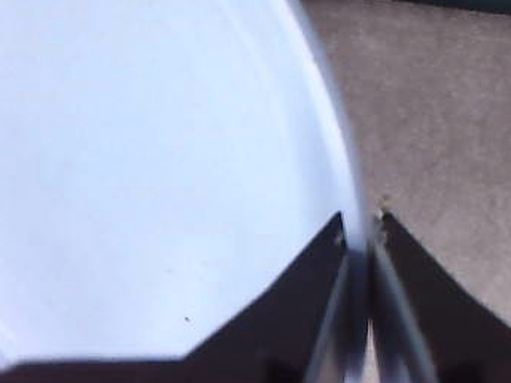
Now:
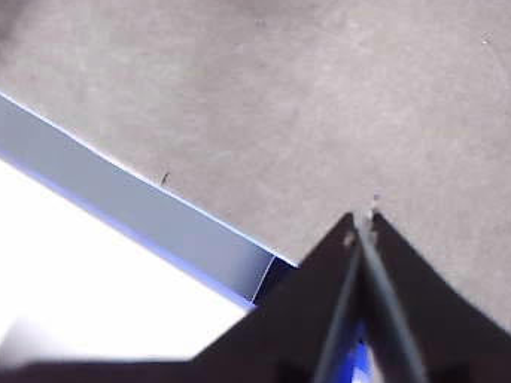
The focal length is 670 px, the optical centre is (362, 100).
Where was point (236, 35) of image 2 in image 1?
hidden
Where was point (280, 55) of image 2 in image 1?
hidden
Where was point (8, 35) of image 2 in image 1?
out of view
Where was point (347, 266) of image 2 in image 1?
on the gripper
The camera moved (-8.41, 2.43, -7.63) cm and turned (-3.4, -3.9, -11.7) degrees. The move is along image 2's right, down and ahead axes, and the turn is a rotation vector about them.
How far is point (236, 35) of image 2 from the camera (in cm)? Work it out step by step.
In image 1: hidden, so can't triangulate
Depth ≈ 47.9 cm
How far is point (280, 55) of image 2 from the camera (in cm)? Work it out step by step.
In image 1: hidden, so can't triangulate
Depth ≈ 46.3 cm
